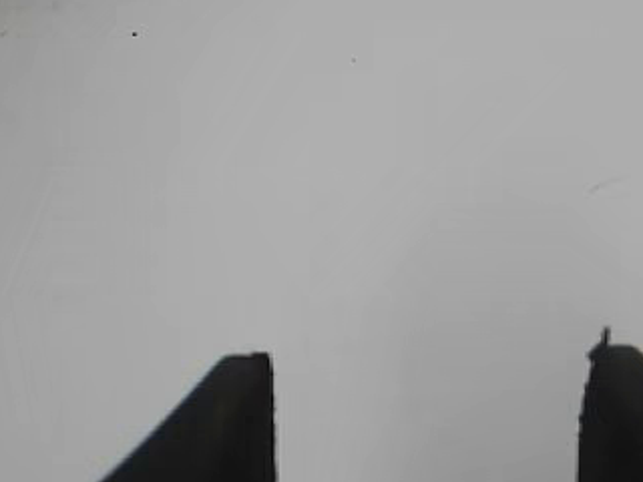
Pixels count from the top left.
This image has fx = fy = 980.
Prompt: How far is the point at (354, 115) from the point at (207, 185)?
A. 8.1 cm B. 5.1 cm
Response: B

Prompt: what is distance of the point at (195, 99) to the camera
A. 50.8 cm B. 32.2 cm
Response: B

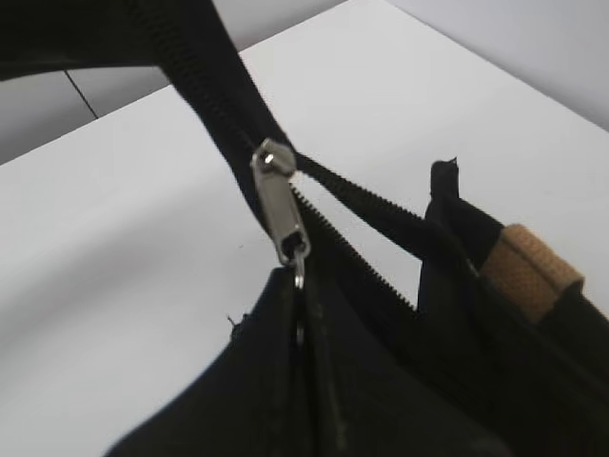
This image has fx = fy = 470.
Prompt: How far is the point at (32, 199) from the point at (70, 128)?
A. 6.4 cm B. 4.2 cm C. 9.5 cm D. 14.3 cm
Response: D

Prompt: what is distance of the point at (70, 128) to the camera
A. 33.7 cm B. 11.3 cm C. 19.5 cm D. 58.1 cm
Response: D

